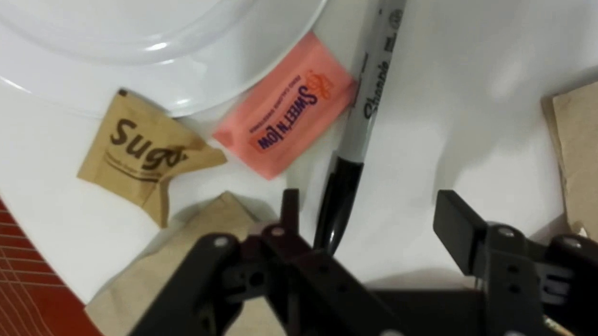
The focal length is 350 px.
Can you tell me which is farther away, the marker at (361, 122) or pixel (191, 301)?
marker at (361, 122)
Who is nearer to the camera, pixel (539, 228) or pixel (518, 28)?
pixel (518, 28)
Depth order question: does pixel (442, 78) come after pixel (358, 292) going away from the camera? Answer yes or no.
yes
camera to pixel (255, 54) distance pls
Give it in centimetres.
14.4
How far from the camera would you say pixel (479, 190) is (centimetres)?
17.4
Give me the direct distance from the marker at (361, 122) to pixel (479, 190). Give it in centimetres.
7.4
